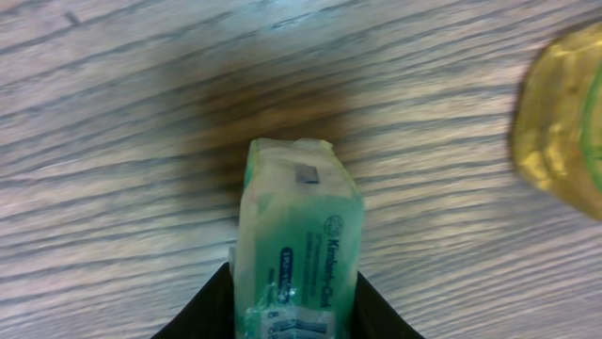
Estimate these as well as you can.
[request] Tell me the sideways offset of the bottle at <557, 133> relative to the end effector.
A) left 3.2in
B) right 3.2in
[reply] B
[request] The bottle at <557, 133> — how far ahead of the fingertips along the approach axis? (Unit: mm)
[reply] 20mm
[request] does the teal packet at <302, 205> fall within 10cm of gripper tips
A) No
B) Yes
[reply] B
